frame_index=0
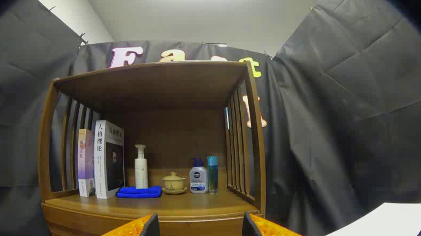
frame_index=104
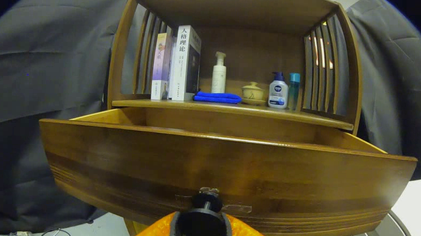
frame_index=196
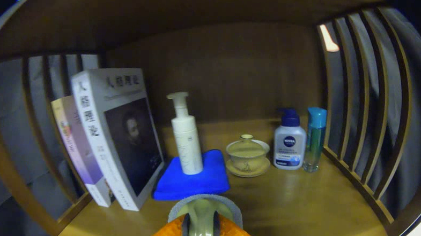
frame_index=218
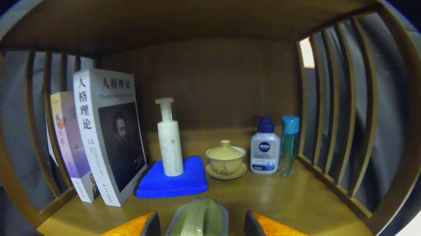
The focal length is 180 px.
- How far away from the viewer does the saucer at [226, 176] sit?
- 0.320 m
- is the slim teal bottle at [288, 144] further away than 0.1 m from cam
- yes
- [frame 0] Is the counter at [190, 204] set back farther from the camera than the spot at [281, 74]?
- no
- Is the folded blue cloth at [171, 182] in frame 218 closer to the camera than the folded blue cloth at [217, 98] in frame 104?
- yes
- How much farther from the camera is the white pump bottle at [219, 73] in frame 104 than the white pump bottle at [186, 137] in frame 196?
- 0.247 m
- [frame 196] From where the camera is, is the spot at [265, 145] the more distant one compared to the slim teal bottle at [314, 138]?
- yes
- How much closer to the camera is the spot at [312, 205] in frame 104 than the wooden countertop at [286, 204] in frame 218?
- 0.094 m
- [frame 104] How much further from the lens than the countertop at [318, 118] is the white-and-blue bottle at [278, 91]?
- 0.229 m
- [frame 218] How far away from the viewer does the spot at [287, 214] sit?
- 0.203 m
